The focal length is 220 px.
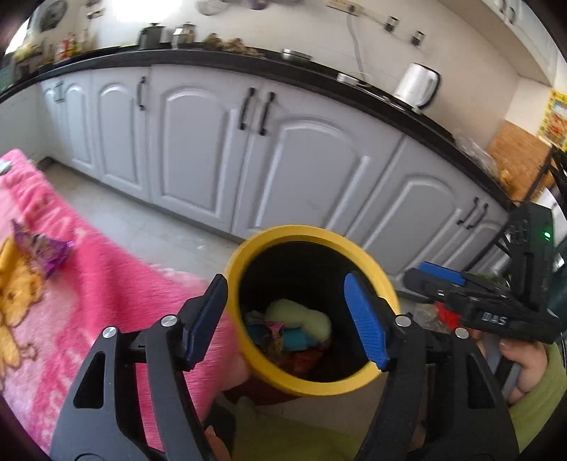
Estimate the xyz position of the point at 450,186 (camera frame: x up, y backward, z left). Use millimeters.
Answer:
(123, -531, -523)

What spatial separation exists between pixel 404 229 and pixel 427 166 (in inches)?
9.71

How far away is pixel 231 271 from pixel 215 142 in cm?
48.8

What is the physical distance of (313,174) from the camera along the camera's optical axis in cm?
62.6

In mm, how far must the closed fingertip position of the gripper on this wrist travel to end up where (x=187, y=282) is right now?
124

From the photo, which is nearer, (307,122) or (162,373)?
(162,373)

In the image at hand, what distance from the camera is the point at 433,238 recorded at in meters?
0.670

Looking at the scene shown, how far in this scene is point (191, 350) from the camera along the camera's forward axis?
0.065m

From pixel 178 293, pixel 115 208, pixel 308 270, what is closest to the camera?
pixel 178 293

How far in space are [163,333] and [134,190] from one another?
1.020 m

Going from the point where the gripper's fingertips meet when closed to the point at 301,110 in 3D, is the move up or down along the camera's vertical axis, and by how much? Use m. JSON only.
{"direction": "up", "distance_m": 0.333}

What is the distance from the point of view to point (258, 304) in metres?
0.438

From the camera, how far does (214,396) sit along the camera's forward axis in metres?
0.140

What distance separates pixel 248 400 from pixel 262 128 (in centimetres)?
64.0

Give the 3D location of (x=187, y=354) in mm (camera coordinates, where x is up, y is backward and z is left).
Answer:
(-46, -63, 34)

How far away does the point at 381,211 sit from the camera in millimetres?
654

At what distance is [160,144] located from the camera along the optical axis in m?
0.651

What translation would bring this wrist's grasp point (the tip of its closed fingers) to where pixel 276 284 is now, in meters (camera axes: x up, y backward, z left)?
(-0.080, -0.289, 0.013)

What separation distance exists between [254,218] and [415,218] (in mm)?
566

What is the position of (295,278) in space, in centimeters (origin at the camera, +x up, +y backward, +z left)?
(-10.5, -42.3, -2.4)

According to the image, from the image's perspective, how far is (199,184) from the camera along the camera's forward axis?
735 millimetres

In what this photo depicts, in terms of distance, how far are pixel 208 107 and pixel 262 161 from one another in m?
0.236

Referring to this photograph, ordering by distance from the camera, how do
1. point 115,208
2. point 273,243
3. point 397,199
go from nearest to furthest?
point 273,243, point 397,199, point 115,208

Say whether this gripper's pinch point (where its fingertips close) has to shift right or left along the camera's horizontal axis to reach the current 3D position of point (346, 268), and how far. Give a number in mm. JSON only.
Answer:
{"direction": "right", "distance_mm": 117}

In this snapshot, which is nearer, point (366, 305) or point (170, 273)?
point (366, 305)

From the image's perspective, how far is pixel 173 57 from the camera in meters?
0.435

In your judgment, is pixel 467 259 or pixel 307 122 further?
pixel 467 259
